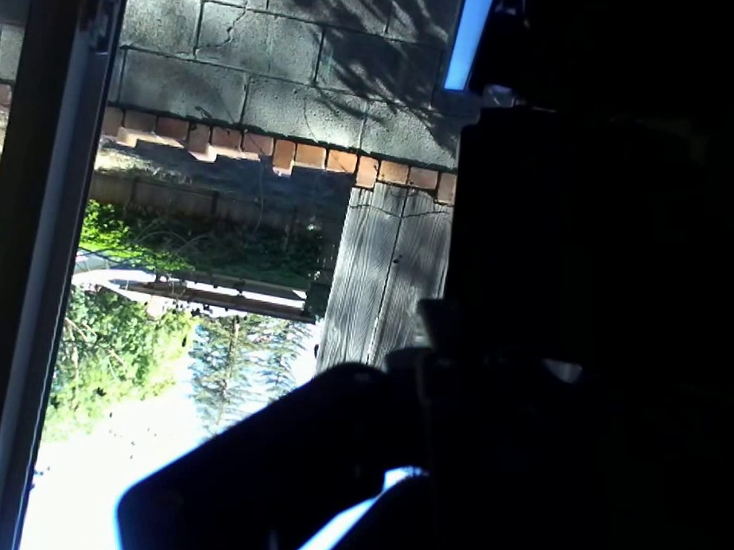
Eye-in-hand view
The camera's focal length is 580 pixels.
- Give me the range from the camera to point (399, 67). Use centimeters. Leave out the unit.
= 193.9
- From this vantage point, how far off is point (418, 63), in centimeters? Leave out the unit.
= 194.5
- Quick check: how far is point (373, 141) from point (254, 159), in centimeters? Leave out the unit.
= 39.9
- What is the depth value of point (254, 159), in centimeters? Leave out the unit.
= 192.6
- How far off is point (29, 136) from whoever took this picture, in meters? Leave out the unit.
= 0.453
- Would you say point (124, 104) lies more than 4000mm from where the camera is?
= no
